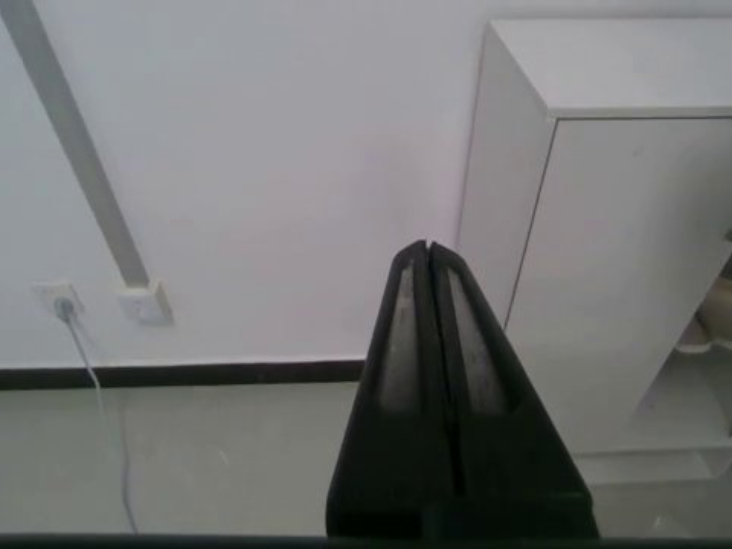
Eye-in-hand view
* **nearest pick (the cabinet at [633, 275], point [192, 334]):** cabinet at [633, 275]
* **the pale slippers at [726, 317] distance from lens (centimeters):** 76
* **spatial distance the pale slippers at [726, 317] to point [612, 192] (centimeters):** 47
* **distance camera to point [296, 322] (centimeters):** 97
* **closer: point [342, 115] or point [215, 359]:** point [342, 115]
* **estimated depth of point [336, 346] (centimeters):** 103
